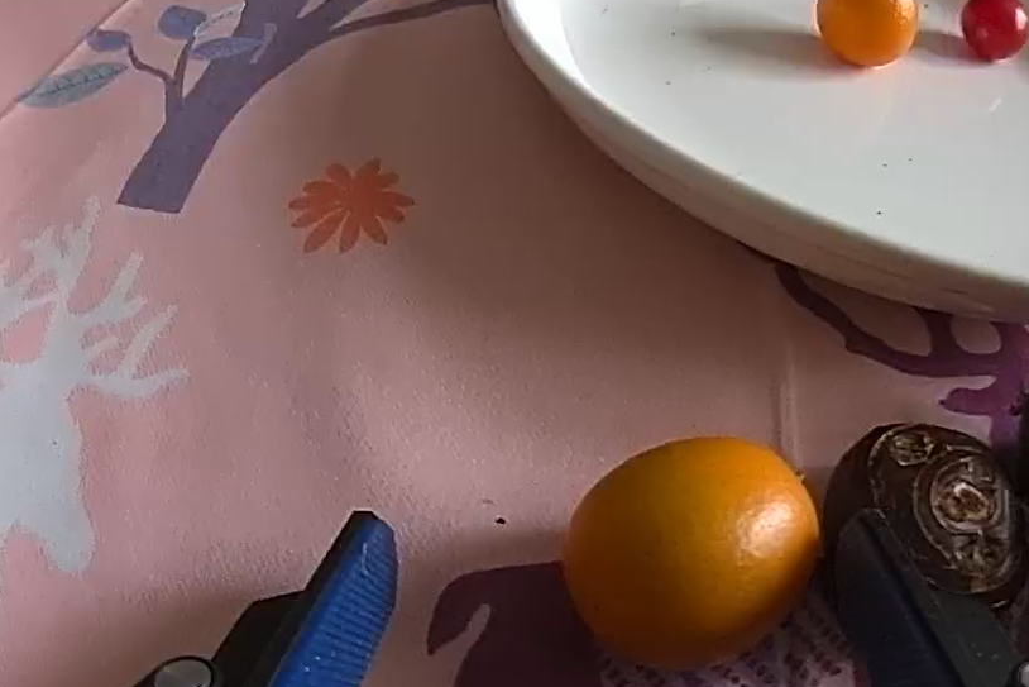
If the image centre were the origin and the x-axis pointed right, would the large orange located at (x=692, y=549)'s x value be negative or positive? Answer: positive
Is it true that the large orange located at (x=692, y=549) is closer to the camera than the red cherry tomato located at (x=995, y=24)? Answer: yes
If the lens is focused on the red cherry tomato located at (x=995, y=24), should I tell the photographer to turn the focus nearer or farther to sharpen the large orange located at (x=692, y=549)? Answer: nearer
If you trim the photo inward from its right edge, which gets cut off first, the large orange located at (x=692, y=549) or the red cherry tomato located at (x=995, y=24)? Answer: the red cherry tomato
